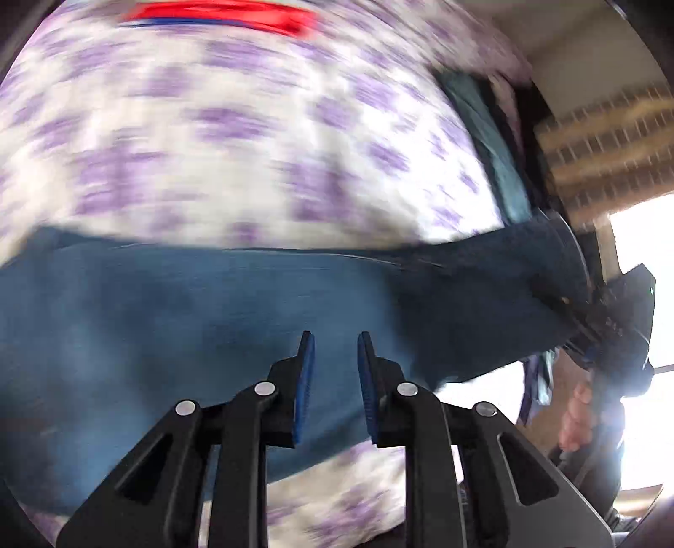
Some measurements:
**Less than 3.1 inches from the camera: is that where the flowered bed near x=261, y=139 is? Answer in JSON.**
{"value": false}

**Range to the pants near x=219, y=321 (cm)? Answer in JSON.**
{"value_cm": 12.7}

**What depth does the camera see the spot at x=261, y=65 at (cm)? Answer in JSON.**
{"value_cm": 16.7}

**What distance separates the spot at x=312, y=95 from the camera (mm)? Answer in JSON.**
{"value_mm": 194}

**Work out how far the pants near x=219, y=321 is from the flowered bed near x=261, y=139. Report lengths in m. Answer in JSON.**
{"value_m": 0.127}

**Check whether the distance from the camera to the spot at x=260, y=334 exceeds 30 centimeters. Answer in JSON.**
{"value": false}

